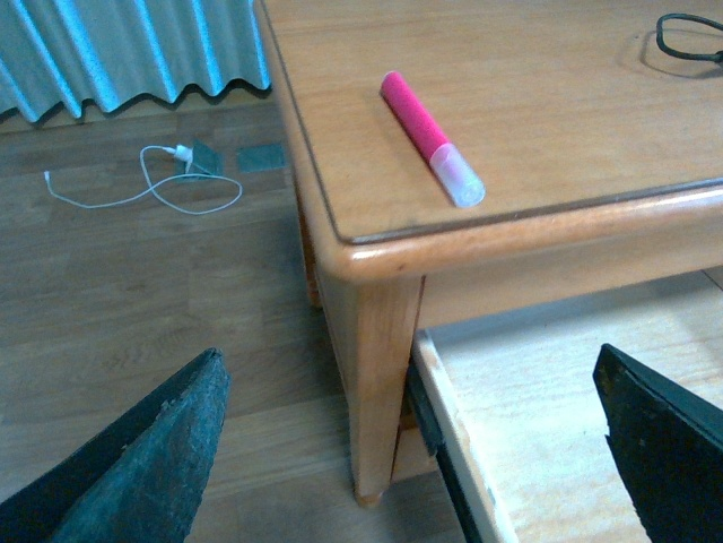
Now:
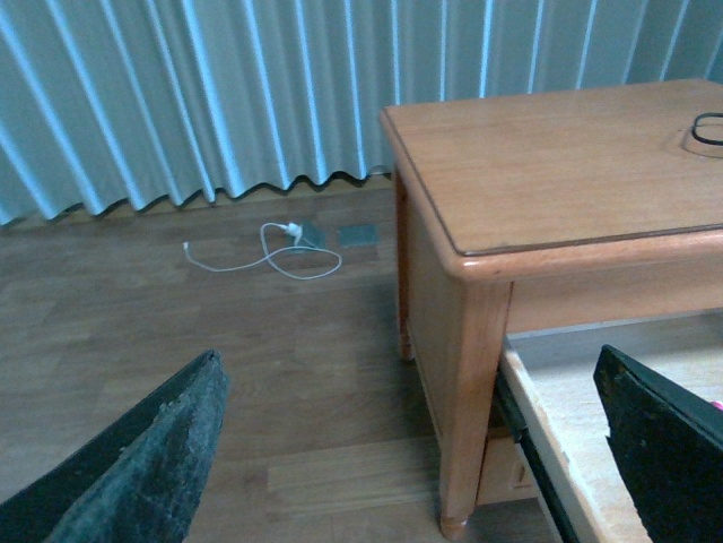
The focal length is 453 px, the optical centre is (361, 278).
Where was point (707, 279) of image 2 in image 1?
[669, 247]
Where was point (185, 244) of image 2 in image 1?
[46, 174]
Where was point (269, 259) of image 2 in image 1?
[154, 191]
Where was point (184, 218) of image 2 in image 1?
[44, 140]
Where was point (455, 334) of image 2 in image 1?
[351, 333]
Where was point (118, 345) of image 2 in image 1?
out of view
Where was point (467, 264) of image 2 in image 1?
[355, 256]
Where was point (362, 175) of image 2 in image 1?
[264, 84]
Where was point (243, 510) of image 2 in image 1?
hidden
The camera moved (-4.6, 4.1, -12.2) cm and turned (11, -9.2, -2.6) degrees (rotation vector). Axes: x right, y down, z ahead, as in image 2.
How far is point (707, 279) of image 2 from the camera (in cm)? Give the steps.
Same point in image 1: (669, 247)
Lens distortion: small
With the camera's turn undone = (669, 247) rotated by (-11, 9.2, 2.6) degrees = (792, 354)
Disparity in x = 792 − 707 = 85 px
Pixels from centre = 792 − 361 = 431 px
Depth = (focal length × move right − pixels from centre × move ahead) / disparity = (453 × (-4.6) − 431 × (-12.2)) / 85 = (-2083.8 − (-5258.2)) / 85 = 3174.4 / 85 = 37.3 cm
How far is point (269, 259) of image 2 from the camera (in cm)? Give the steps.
Same point in image 1: (154, 191)
Lens distortion: small
With the camera's turn undone = (154, 191) rotated by (-11, 9.2, 2.6) degrees = (242, 275)
Disparity in x = 242 − 269 = -27 px
Pixels from centre = 242 − 361 = -119 px
Depth = (focal length × move right − pixels from centre × move ahead) / disparity = (453 × (-4.6) − (-119) × (-12.2)) / (-27) = (-2083.8 − 1451.8) / (-27) = -3535.6 / (-27) = 130.9 cm
